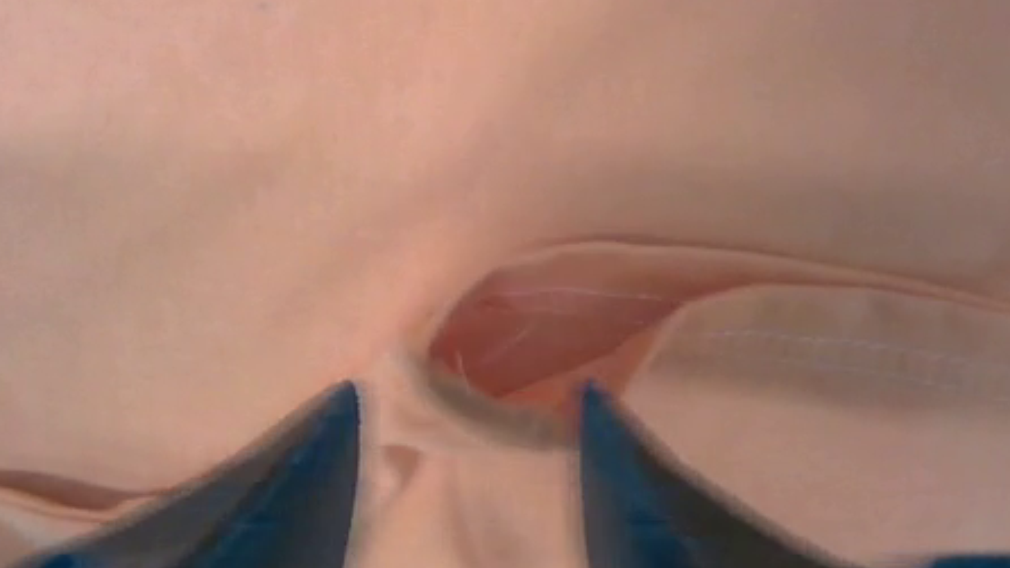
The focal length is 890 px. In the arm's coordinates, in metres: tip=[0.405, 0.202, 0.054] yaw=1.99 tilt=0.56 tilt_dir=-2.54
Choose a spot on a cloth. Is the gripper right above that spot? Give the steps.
Cloth: pixel (759, 96)
Where the gripper would land: (494, 327)
Gap right in the image ≈ 0.049 m
Gap up in the image ≈ 0.048 m
Image right, in the arm's axes = (cos(yaw), sin(yaw)) = (cos(1.99), sin(1.99)) = (-0.407, 0.913)
Image up, in the arm's axes = (-sin(yaw), cos(yaw)) = (-0.913, -0.407)
Move = gap right × image right + gap up × image up = 0.049 × (-0.407, 0.913) + 0.048 × (-0.913, -0.407) = (-0.064, 0.025) m
Goal = tip + move = (0.405, 0.202) + (-0.064, 0.025) = (0.341, 0.227) m
Distance to move = √((-0.064)² + 0.025²) = 0.069 m
Lined up (within 0.02 m)? 0.069 ≥ 0.02, so no
